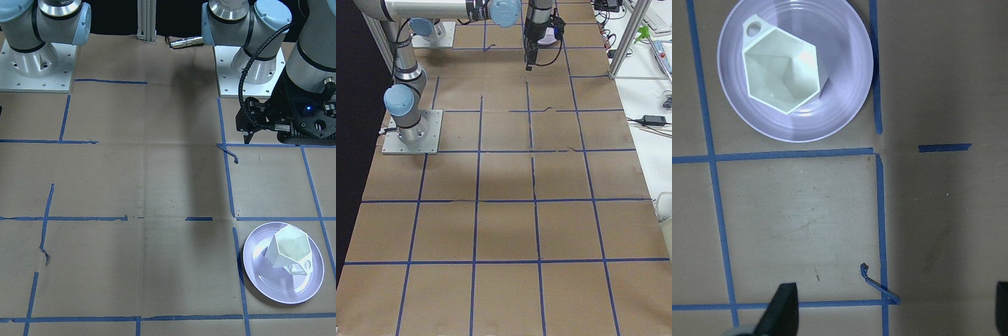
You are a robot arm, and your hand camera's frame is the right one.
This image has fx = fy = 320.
the plate at column 848, row 105 horizontal side vs hand	left
the cup at column 779, row 69 distance (gripper tips)	355 mm
EE-frame vertical error the plate at column 848, row 105	up: 114 mm
